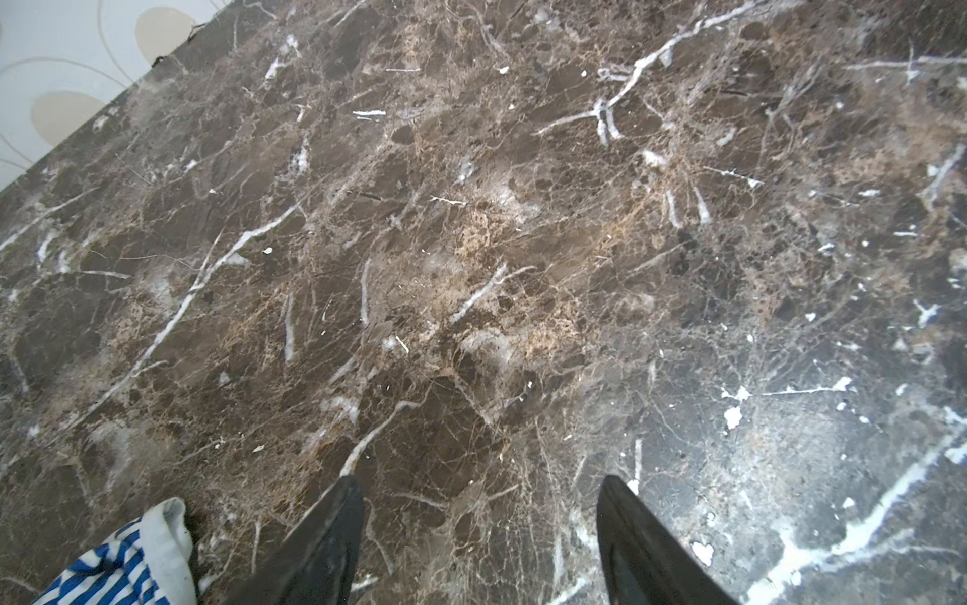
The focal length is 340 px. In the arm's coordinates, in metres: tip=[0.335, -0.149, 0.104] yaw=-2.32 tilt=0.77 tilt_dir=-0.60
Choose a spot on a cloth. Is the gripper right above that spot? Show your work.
Cloth: at (136, 570)
Spot straight below the gripper: (504, 452)
Error right in the picture ≈ -0.195 m
Error up in the picture ≈ -0.054 m
Picture right, in the arm's axes = (cos(yaw), sin(yaw)) = (cos(-2.32), sin(-2.32)) = (-0.681, -0.732)
Picture up, in the arm's axes = (-sin(yaw), cos(yaw)) = (0.732, -0.681)
Move = error right × picture right + error up × picture up = -0.195 × (-0.681, -0.732) + (-0.054) × (0.732, -0.681) = (0.093, 0.180) m
Goal = tip + move = (0.335, -0.149) + (0.093, 0.180) = (0.428, 0.031) m
Distance to move = √(0.093² + 0.180²) = 0.203 m
Lined up (within 0.02 m)? 0.203 ≥ 0.02, so no
